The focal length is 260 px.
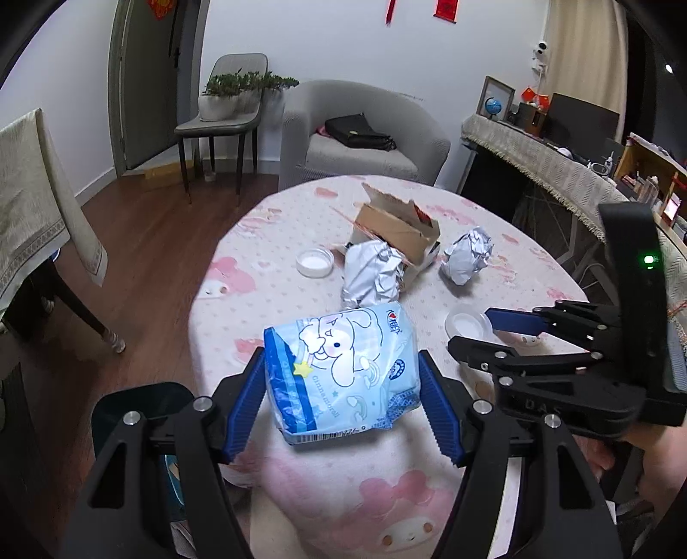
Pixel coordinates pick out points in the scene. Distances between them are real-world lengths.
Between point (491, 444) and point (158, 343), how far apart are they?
85.6cm

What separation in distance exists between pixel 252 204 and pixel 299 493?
136.9 centimetres

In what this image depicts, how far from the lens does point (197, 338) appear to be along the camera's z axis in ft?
0.502

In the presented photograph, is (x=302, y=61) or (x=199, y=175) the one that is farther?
(x=199, y=175)

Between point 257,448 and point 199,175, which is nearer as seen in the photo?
point 257,448

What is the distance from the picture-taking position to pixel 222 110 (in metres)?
1.007

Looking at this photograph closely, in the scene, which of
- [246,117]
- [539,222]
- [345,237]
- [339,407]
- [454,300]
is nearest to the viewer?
[339,407]

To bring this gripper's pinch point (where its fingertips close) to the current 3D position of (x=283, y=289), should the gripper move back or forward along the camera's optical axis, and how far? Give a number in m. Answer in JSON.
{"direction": "forward", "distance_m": 0.064}

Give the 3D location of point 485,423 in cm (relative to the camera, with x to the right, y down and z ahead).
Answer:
(4.4, 4.2, 6.3)

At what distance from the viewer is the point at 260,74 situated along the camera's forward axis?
1064 millimetres

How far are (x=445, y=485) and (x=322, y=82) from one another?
1540 millimetres

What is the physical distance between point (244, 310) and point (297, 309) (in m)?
0.038

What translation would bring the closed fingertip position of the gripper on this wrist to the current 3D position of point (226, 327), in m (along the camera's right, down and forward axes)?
(-0.075, -0.007, 0.031)

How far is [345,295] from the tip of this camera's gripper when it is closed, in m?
0.045

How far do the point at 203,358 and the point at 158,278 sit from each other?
92.0 centimetres

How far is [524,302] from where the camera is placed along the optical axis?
23.4 cm

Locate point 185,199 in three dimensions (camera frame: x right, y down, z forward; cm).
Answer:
(-88.2, -48.2, 125.1)

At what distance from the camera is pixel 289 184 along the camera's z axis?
1044 mm

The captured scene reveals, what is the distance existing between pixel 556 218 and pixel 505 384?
158.3 centimetres

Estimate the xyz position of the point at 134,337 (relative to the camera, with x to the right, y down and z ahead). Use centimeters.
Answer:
(-66.1, 16.7, 63.9)

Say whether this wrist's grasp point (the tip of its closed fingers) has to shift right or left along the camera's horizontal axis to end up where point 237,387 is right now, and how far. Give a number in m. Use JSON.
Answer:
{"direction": "left", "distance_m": 0.037}

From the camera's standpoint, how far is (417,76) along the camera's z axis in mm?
1153

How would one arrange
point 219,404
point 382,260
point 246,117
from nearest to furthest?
1. point 219,404
2. point 382,260
3. point 246,117

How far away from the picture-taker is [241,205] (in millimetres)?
1259

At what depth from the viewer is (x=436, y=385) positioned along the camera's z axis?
8.9 cm

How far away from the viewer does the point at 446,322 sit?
19.7cm

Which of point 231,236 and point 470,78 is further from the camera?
point 470,78
